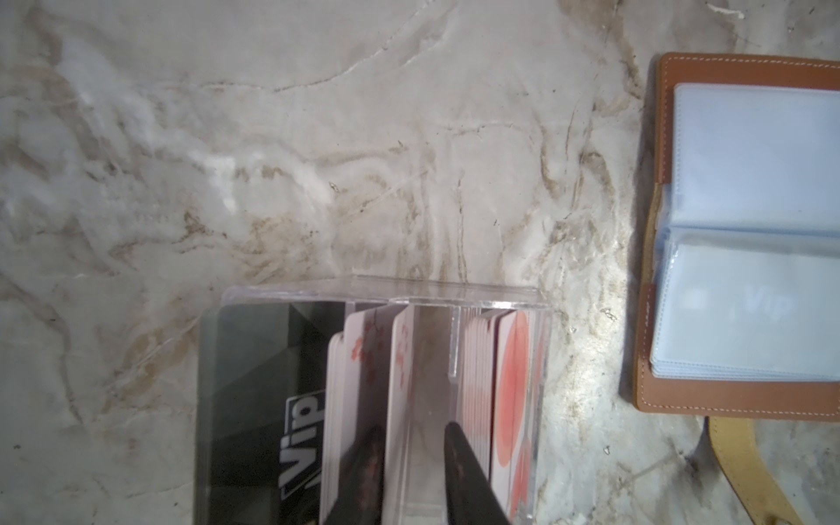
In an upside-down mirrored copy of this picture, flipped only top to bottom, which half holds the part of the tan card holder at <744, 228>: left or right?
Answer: Right.
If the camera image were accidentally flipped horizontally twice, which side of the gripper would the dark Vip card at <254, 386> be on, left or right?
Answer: Left.
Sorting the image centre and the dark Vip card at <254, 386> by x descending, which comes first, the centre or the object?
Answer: The centre.
